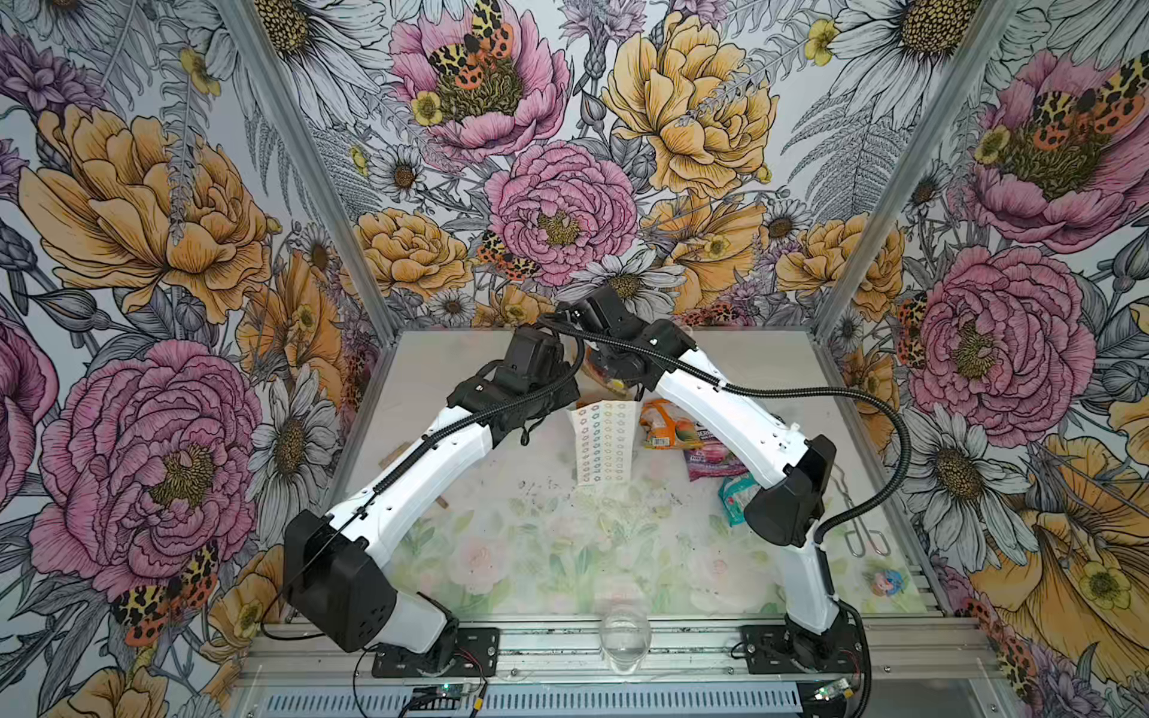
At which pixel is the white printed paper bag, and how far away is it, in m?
(604, 430), 0.814 m
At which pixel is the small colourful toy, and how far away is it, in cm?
(888, 583), 77.4 cm
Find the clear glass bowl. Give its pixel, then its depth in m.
(625, 631), 0.789 m
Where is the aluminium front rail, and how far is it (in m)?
(708, 668), 0.745 m
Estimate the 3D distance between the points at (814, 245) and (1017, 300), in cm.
43.3
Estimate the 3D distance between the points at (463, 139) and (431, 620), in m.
0.842
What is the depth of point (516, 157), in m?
0.921
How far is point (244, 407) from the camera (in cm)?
75.0
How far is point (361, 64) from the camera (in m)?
0.799
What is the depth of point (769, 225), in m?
1.045
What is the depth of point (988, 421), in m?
0.768
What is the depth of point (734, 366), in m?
1.174
